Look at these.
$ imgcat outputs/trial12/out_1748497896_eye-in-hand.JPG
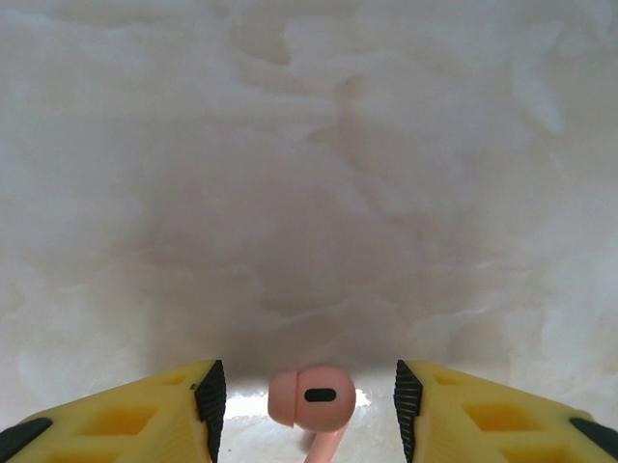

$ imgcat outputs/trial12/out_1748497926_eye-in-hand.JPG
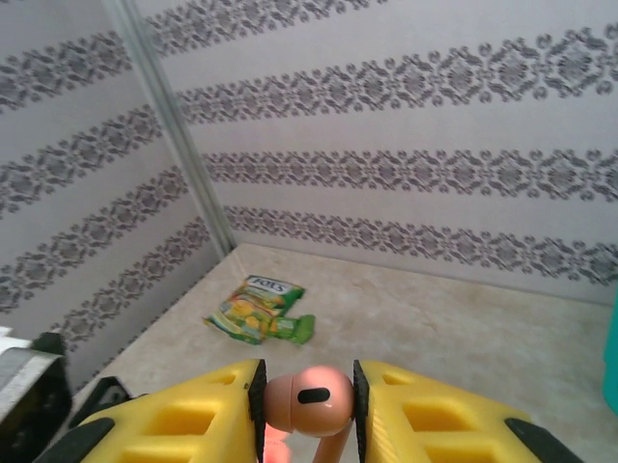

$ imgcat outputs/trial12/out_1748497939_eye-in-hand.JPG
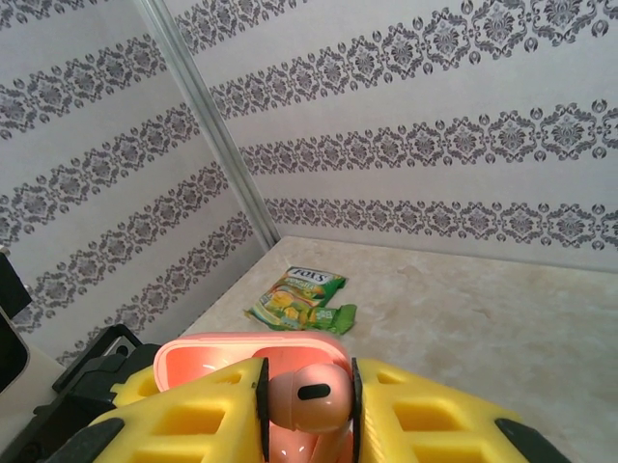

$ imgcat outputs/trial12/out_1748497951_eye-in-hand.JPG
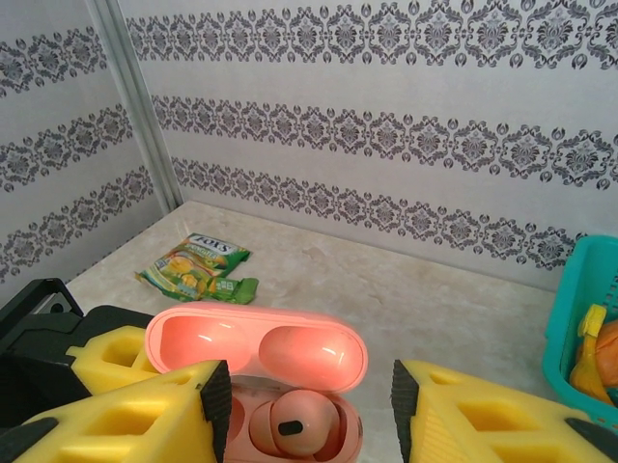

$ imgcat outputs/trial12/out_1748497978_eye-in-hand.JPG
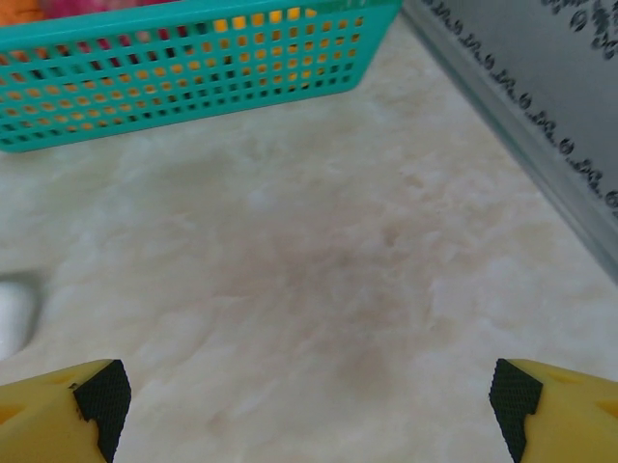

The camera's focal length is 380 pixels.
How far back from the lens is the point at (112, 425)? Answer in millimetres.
Around 86 millimetres.
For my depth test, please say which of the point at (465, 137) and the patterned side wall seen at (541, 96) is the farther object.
The patterned side wall seen at (541, 96).
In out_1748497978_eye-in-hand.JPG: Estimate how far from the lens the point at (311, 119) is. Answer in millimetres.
Around 296 millimetres.
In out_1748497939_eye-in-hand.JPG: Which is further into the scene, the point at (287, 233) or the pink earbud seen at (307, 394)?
The point at (287, 233).
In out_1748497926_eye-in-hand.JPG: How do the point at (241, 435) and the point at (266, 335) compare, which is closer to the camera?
The point at (241, 435).
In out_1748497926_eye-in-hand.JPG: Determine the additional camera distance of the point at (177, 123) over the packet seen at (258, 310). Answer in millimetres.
Around 115 millimetres.
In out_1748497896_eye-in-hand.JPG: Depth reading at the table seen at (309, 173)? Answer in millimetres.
Around 91 millimetres.
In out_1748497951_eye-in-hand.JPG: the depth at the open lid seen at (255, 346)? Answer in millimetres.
Around 102 millimetres.
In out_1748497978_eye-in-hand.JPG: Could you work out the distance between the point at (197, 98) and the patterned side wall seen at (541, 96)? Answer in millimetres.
Around 295 millimetres.
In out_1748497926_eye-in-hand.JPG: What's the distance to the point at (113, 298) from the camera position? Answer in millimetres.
Around 751 millimetres.
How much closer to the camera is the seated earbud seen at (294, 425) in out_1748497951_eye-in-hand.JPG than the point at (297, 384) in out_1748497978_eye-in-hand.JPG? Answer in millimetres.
108 millimetres.
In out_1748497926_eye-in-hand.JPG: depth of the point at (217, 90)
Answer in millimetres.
Around 705 millimetres.
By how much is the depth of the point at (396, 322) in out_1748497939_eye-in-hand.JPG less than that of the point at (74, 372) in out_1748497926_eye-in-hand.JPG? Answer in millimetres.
133 millimetres.
